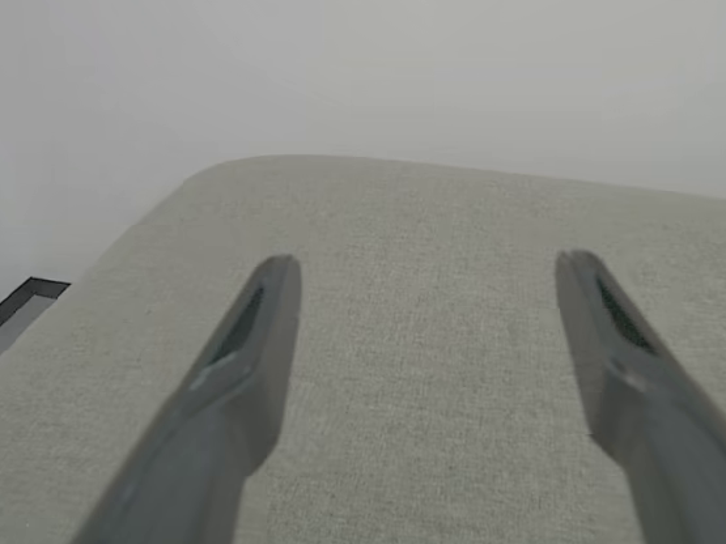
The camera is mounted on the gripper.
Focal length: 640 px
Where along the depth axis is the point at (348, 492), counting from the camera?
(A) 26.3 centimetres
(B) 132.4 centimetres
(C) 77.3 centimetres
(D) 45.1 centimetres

A

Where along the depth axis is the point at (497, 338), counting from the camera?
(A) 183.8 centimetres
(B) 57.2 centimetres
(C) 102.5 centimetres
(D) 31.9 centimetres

D

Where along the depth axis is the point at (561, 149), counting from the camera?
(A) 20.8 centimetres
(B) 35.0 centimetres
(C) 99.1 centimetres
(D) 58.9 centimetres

D

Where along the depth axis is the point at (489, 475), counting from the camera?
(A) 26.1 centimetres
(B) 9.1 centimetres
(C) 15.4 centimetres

A

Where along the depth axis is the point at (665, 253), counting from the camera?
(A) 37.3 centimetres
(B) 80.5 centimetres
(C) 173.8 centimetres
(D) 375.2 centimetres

A

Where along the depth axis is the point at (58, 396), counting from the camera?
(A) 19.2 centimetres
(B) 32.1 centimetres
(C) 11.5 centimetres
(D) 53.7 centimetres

B

